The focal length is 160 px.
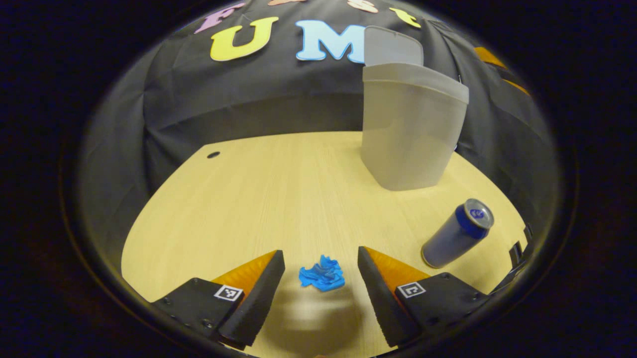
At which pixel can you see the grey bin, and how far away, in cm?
(410,132), 25.4 cm

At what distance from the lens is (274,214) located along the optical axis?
296mm

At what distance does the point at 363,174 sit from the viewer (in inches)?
15.86

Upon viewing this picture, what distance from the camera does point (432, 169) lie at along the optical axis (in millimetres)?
318

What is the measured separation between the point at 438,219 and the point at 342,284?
0.25 meters

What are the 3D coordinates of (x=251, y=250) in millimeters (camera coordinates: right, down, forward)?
(-109, 128, 226)

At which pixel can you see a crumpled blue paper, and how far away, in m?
(322,273), 0.178 m

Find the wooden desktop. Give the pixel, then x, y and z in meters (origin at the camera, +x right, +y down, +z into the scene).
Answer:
(278, 199), at (-0.082, 0.040, 0.332)

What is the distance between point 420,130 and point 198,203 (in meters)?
0.53

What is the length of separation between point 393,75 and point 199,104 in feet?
2.59

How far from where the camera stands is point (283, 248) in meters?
0.23

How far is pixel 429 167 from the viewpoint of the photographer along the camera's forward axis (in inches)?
12.27

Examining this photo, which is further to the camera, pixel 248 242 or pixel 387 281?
pixel 248 242

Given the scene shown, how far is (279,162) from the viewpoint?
46.9 centimetres

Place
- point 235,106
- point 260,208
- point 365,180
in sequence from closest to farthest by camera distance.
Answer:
point 260,208
point 365,180
point 235,106

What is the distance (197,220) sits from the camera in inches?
10.67

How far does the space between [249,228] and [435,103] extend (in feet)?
1.47

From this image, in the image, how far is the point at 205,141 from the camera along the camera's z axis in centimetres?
64.4

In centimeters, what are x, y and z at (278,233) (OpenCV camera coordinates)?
(-6.6, 10.1, 25.7)

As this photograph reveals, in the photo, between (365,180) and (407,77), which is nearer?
(407,77)
